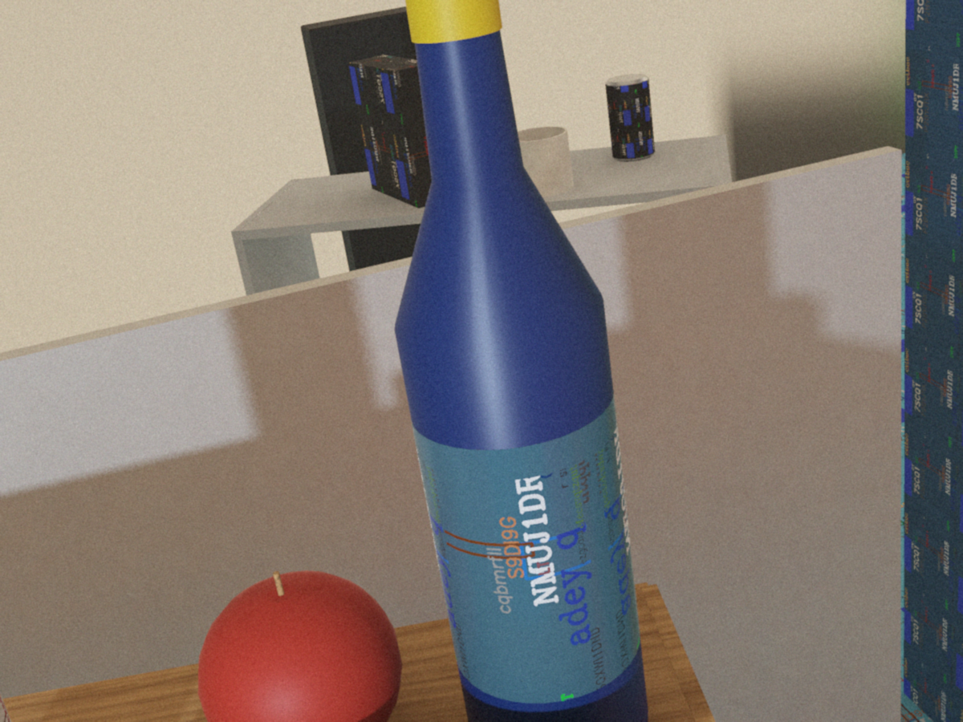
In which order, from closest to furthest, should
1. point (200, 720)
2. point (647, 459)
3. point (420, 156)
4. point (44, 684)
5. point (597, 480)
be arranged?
point (597, 480) → point (200, 720) → point (44, 684) → point (647, 459) → point (420, 156)

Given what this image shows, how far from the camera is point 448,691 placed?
20.08 inches

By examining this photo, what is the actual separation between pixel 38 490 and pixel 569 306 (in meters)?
0.66

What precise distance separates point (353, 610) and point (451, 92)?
212 millimetres

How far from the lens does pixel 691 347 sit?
1.04m

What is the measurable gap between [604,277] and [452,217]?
0.62 metres

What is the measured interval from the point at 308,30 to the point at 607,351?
225.0 centimetres

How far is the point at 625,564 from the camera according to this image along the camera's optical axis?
43.5 cm

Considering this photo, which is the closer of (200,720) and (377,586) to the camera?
(200,720)

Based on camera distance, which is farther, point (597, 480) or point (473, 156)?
point (597, 480)

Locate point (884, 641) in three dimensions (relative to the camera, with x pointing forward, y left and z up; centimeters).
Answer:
(124.8, -44.1, -30.7)

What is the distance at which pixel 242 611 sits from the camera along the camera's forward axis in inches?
18.00

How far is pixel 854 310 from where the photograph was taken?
42.70 inches

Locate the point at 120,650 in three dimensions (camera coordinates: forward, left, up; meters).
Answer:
(0.978, 0.309, -0.248)

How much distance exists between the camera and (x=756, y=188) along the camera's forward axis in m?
1.01

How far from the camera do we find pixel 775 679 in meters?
1.22

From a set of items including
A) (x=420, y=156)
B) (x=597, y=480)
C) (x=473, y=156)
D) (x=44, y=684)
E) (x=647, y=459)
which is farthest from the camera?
(x=420, y=156)

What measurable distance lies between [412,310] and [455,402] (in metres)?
0.04

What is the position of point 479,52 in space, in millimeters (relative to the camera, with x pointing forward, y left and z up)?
(363, 1, 98)

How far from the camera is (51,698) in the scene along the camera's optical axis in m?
0.55

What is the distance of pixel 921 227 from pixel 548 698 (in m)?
1.60

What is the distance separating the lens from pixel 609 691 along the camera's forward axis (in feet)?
1.45

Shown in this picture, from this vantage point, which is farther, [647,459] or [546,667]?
[647,459]
